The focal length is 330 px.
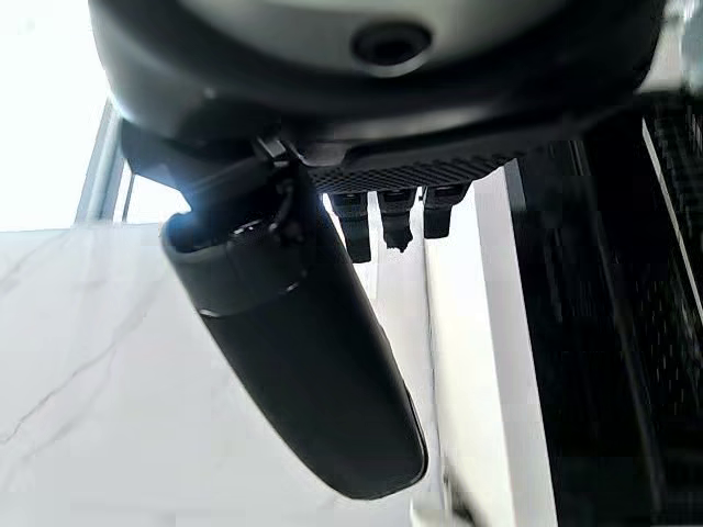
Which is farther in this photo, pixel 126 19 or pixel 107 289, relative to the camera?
pixel 107 289

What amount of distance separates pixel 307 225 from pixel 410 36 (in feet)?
0.110

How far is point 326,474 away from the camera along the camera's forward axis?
0.297 ft

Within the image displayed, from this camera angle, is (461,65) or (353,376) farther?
(353,376)

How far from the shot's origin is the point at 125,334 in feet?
2.726

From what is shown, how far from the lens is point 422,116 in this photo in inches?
2.06

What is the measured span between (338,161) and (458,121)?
2.2 centimetres

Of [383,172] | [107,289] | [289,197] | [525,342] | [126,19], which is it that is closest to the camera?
[126,19]

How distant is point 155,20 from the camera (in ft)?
0.135

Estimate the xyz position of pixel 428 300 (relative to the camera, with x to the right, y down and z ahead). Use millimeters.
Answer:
(193, 65, 820)

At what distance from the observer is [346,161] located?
0.062 meters

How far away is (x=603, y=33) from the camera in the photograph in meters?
0.045

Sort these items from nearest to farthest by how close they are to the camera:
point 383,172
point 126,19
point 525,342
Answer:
point 126,19 < point 383,172 < point 525,342

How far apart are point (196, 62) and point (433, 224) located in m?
0.130

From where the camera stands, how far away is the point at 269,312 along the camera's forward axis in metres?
0.065

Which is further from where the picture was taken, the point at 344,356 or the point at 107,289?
the point at 107,289

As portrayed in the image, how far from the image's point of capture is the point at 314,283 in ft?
0.215

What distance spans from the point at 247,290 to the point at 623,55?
70 millimetres

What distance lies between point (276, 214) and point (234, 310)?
0.067ft

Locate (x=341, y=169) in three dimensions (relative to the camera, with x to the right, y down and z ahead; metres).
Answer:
(-0.002, -0.022, 0.070)

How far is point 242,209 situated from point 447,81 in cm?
4.0

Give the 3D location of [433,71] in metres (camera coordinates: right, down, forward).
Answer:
(0.012, -0.029, 0.048)

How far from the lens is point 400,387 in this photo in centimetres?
8.8
